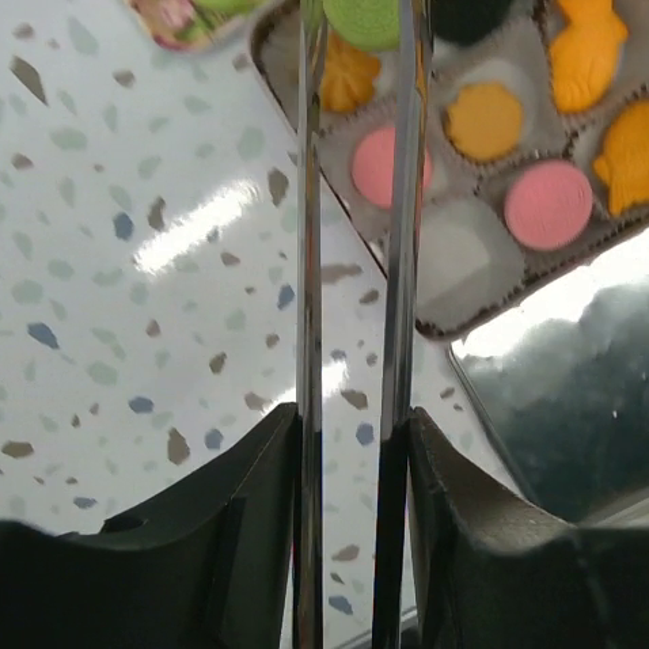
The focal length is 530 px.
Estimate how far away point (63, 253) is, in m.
0.316
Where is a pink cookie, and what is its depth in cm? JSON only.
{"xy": [549, 204], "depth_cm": 26.7}
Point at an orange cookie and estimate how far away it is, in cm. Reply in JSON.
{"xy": [485, 116], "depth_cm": 27.6}
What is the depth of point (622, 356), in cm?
33.4
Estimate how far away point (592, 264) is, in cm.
31.9
